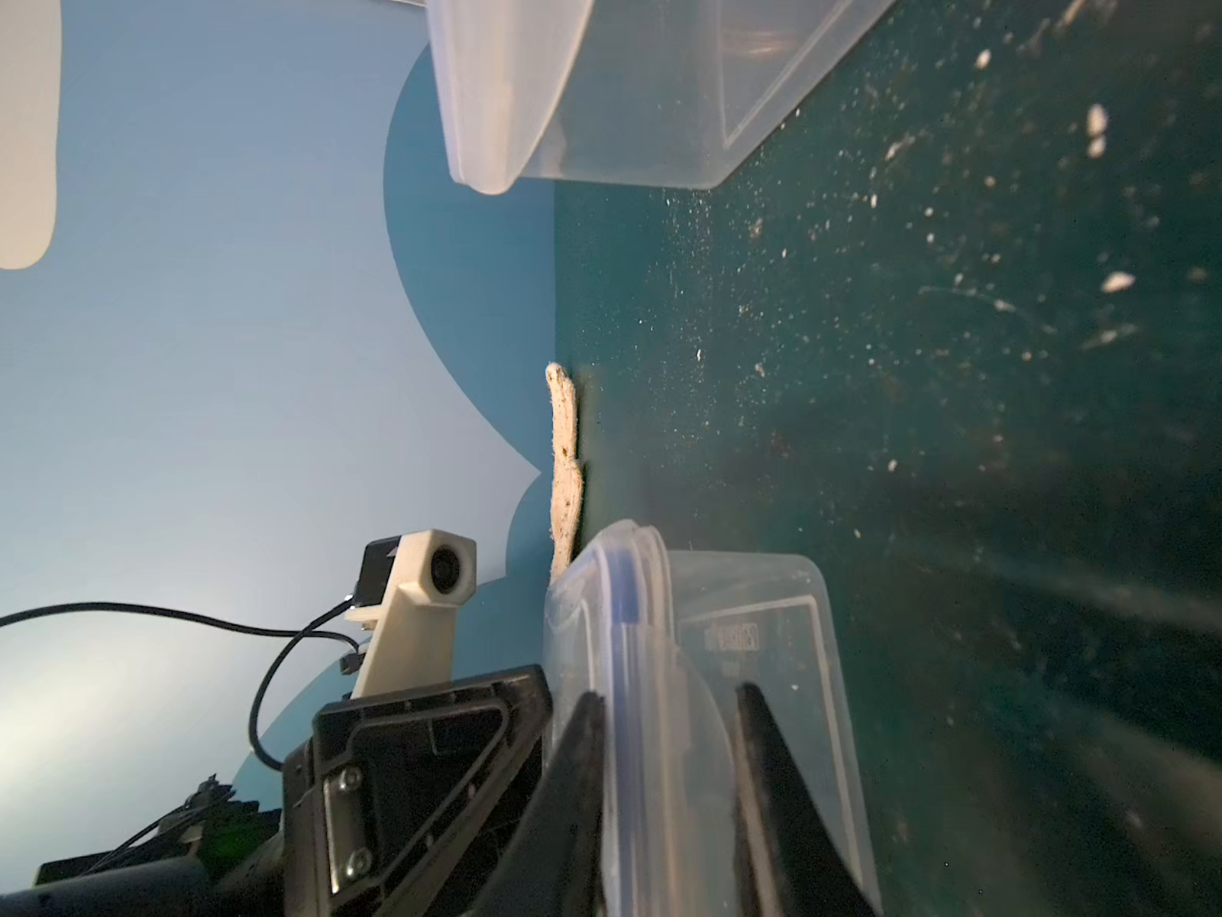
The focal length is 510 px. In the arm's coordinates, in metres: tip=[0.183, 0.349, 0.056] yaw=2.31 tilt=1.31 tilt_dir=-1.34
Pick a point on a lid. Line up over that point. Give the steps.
Lid: at (629, 604)
Going straight down, the gripper lands at: (655, 728)
Error right in the picture: about -0.002 m
Error up in the picture: about 0.021 m
Picture right, in the arm's axes = (cos(yaw), sin(yaw)) = (cos(2.31), sin(2.31)) = (-0.674, 0.739)
Picture up, in the arm's axes = (-sin(yaw), cos(yaw)) = (-0.739, -0.674)
Move = error right * picture right + error up * picture up = -0.002 * (-0.674, 0.739) + 0.021 * (-0.739, -0.674) = (-0.014, -0.016) m
Goal = tip + move = (0.183, 0.349) + (-0.014, -0.016) = (0.169, 0.333) m
Distance to move = sqrt((-0.014)^2 + (-0.016)^2) = 0.021 m
Lined up to begin with (within 0.02 m)? 0.021 >= 0.02, so no
